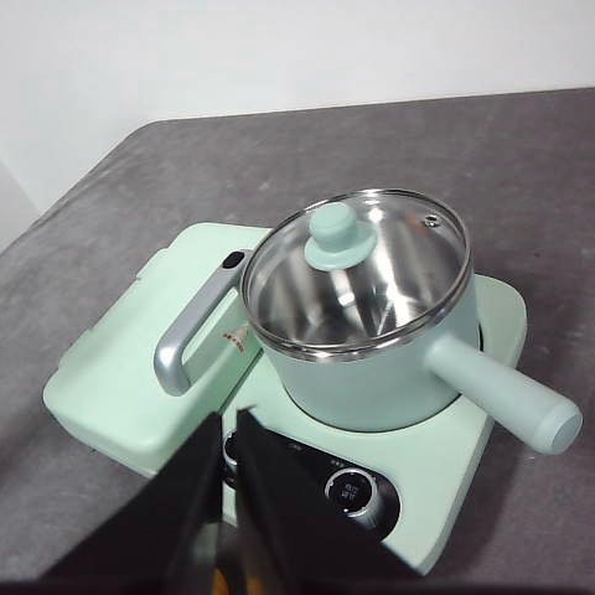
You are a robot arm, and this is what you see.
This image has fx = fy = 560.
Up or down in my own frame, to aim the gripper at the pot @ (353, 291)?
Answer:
down
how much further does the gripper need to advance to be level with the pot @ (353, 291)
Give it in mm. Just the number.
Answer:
240
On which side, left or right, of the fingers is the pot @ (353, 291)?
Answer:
right
